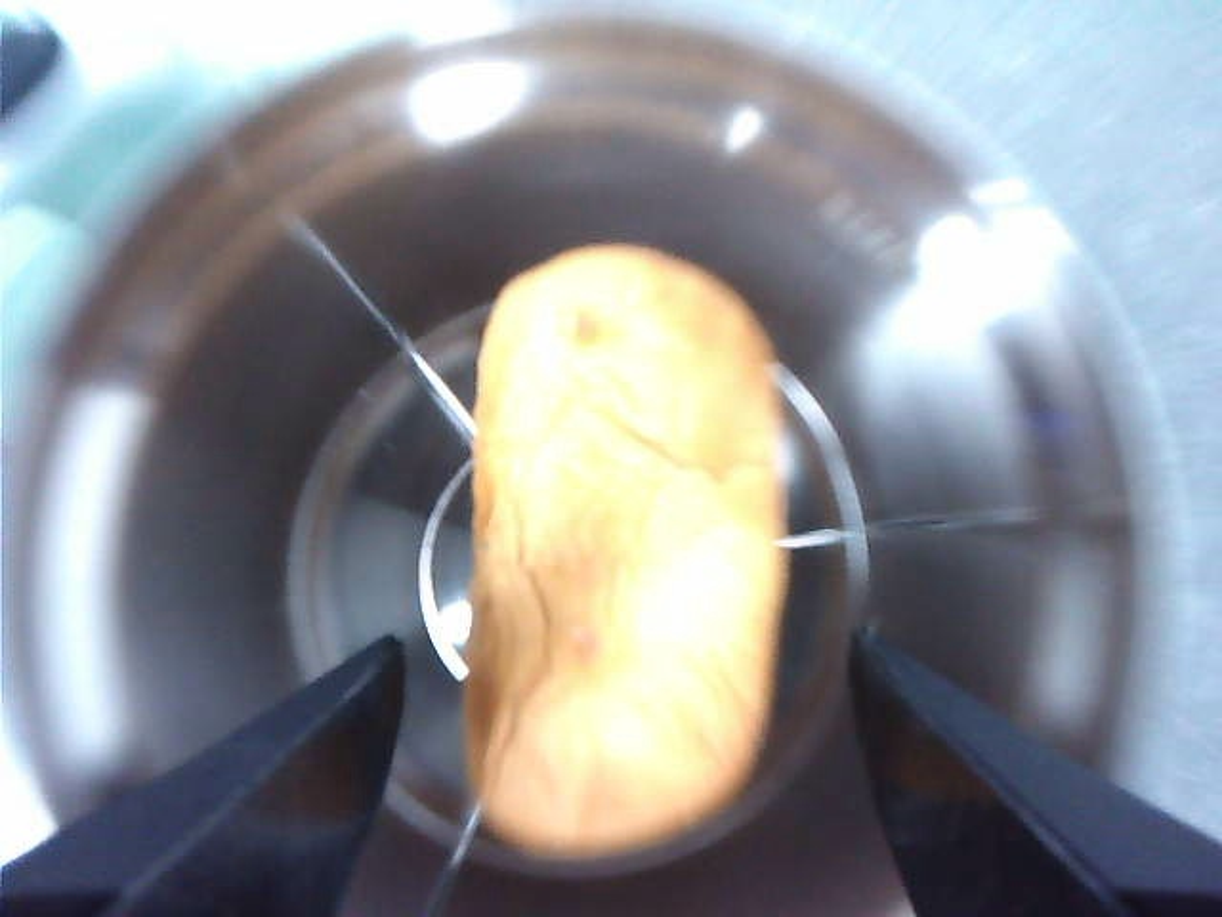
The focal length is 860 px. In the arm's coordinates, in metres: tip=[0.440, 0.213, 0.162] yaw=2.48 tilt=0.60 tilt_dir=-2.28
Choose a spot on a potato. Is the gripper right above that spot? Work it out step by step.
Potato: pixel (631, 583)
Going straight down, the gripper lands at: (633, 662)
Gap right in the picture ≈ -0.001 m
Gap up in the picture ≈ 0.011 m
Picture right, in the arm's axes = (cos(yaw), sin(yaw)) = (cos(2.48), sin(2.48)) = (-0.789, 0.614)
Picture up, in the arm's axes = (-sin(yaw), cos(yaw)) = (-0.614, -0.789)
Move = gap right × picture right + gap up × picture up = -0.001 × (-0.789, 0.614) + 0.011 × (-0.614, -0.789) = (-0.006, -0.009) m
Target = tip + move = (0.440, 0.213) + (-0.006, -0.009) = (0.434, 0.204) m
Distance to move = √((-0.006)² + (-0.009)²) = 0.011 m
Lined up (within 0.02 m)? 0.011 < 0.02, so yes
